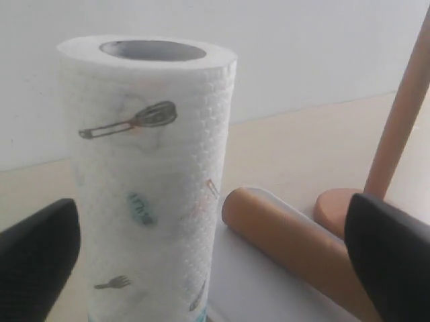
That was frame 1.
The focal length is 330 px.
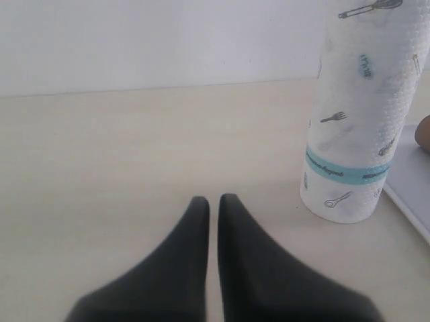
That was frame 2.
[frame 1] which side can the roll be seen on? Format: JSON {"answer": "left"}
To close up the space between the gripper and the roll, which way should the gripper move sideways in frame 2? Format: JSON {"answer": "right"}
